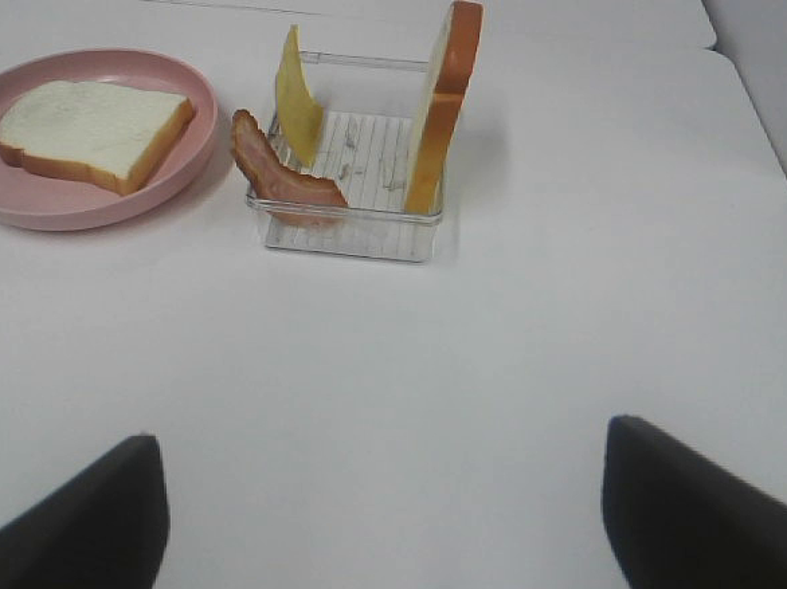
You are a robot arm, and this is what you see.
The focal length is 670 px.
**Identify whether the bacon strip is left or right of the gripper in the image.**
left

**If we only count the gripper's forward direction, how far is the bacon strip from the fingertips in inches? Roughly is fine.**
14

